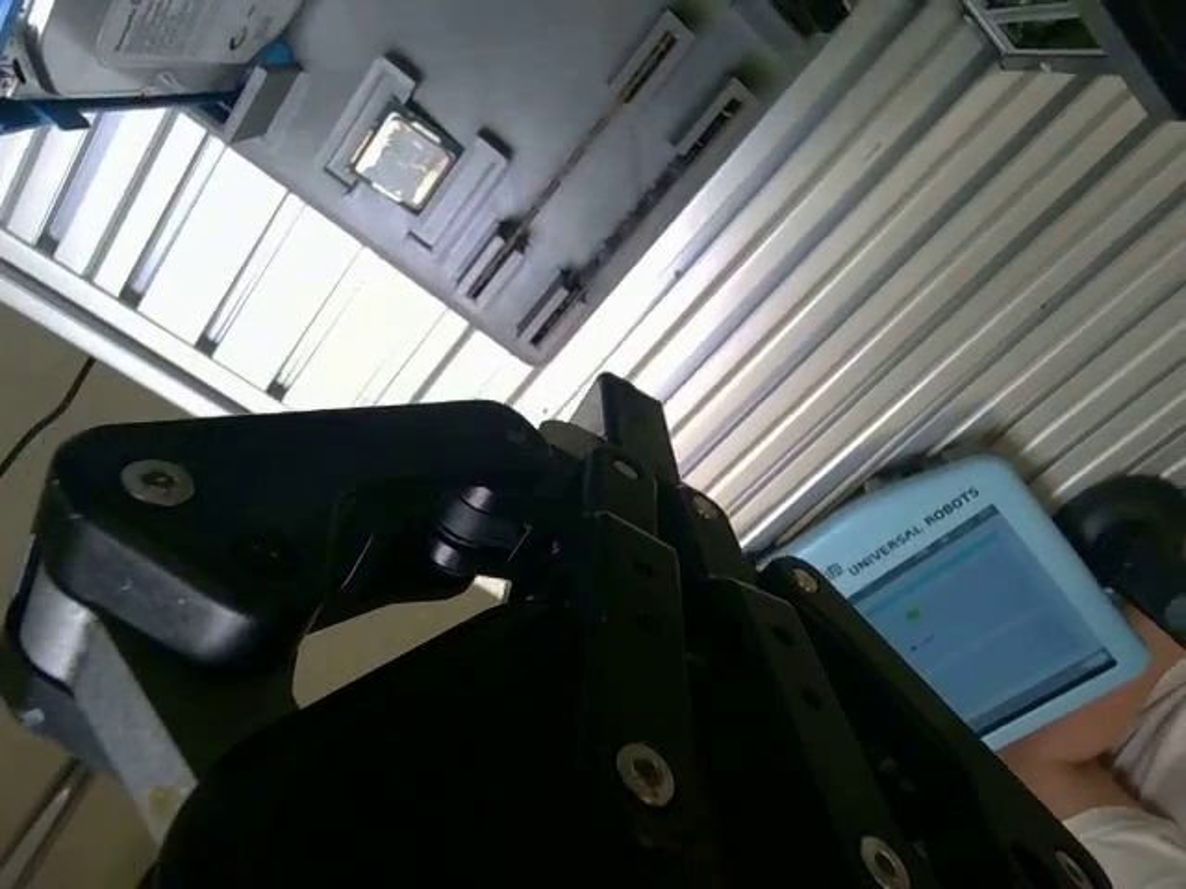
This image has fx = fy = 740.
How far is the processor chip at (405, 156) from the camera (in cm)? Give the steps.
Actual size: about 3.5 cm
Opposite edges: (381, 193), (427, 125)
Size in pixels = sqrt((427 - 381)^2 + (193 - 125)^2) = 82 px
Distance from the camera = focal length * actual size / size in pixels = 740 * 3.5 / 82 = 31.6 cm
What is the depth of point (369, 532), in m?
0.094
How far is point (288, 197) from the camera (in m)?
0.333
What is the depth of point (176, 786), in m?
0.061
